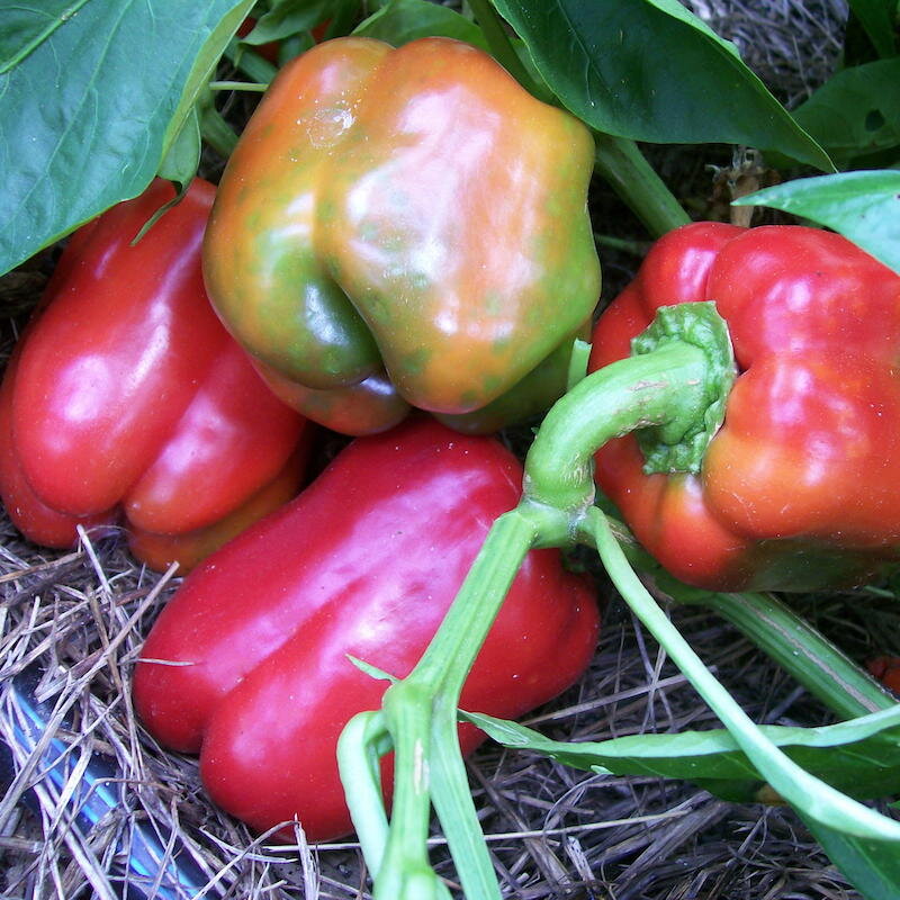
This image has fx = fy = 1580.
Question: Camera-to-narrow green leaf at <178, 168> range (cm)? Answer in JSON.
Answer: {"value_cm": 33.2}

Question: Give the 3D distance separating the pepper stem at <641, 404> and the narrow green leaf at <178, 168>. Answer in cm. Answer in JSON.
Answer: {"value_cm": 10.9}

Question: Would you say the bell pepper at <343, 609> lies more than 72 cm from where the camera is? Answer in JSON.
Answer: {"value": false}

Question: please estimate depth for the pepper stem at <641, 404>
Answer in cm. Answer in JSON.
Answer: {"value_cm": 30.9}

Question: Is the gap between the camera and the orange and green bell pepper at <406, 236> smaller than 10 cm? Answer in JSON.
Answer: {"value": false}

Question: From where this photo was taken, how far away is the point at <352, 189> (cm)? Answer in JSON.
Answer: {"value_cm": 31.6}

Question: How far from the camera would you say the point at <402, 26> is (cm)? Answer in JSON.
Answer: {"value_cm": 36.6}

